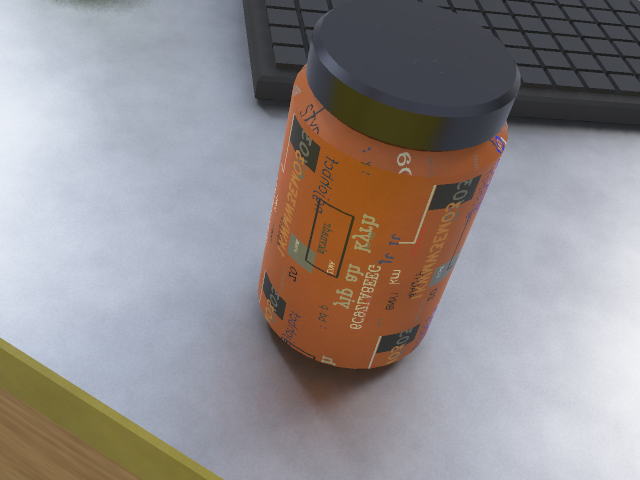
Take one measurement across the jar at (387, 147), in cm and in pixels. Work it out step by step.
Real size ≈ 12.3 cm
Edges: (312, 357), (438, 7)
Apparent size = √((438 - 312)² + (357 - 7)²) = 372 px
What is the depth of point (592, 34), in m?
0.468
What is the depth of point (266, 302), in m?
0.277
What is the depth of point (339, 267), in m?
0.240
